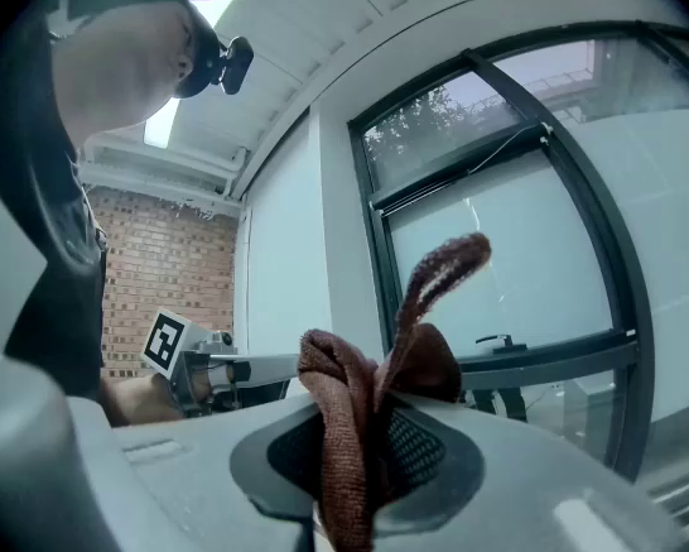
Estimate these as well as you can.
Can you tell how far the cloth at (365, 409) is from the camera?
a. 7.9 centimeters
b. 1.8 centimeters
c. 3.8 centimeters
a.
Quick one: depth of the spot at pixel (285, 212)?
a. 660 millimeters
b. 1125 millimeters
b.
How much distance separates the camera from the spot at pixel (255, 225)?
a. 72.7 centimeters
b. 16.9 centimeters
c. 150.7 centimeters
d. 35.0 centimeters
c.
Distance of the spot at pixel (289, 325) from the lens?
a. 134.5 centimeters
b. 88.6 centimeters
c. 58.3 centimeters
b.
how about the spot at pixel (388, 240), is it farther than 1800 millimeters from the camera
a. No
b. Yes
a.
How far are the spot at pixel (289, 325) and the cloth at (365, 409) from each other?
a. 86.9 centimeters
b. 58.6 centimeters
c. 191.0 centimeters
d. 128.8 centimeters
a.
